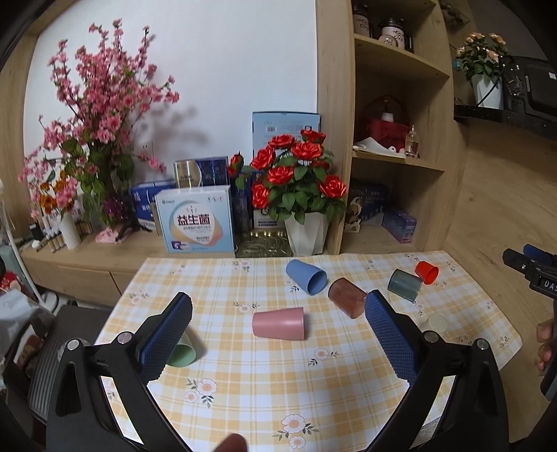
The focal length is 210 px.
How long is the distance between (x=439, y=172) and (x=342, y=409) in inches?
31.83

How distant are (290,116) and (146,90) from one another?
0.58 m

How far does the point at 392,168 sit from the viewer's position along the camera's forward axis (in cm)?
92.7

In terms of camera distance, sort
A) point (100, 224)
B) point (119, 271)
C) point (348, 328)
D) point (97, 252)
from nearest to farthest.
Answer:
1. point (348, 328)
2. point (119, 271)
3. point (97, 252)
4. point (100, 224)

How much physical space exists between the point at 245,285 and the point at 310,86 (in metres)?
0.82

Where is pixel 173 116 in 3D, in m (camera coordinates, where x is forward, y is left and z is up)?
(0.783, 0.467, 0.515)

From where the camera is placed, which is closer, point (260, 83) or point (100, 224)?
point (260, 83)

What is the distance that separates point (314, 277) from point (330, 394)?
32.0 cm

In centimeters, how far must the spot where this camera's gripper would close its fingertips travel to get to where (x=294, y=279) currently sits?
45.0

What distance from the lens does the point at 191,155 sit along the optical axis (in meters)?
0.87

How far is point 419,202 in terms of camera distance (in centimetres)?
76.1

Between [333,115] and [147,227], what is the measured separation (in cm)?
94.2

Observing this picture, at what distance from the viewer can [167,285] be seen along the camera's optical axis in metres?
0.56

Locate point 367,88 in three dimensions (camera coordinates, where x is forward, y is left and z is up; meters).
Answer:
(0.736, -0.401, 0.637)

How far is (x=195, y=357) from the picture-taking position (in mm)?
346

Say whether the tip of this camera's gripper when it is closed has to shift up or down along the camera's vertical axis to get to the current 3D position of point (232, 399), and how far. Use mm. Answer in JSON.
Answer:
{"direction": "down", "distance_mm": 264}

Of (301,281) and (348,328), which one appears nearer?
(348,328)

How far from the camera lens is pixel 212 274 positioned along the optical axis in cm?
61.3

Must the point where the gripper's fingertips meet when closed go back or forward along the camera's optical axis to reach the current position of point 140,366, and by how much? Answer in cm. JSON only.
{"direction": "back", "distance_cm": 7.5}

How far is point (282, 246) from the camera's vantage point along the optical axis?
81.1 centimetres

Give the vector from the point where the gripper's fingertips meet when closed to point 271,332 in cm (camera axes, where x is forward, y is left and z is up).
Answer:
(26.7, 1.2, -17.0)

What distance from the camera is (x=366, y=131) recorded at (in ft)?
2.46

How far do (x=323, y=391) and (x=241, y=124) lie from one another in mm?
942

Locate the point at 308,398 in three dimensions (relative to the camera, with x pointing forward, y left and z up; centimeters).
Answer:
(29.2, -5.6, -29.9)

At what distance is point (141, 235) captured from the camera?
2.872 feet

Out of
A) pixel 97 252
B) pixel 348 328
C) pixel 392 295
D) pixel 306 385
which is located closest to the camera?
pixel 306 385

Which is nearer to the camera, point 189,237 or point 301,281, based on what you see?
point 301,281
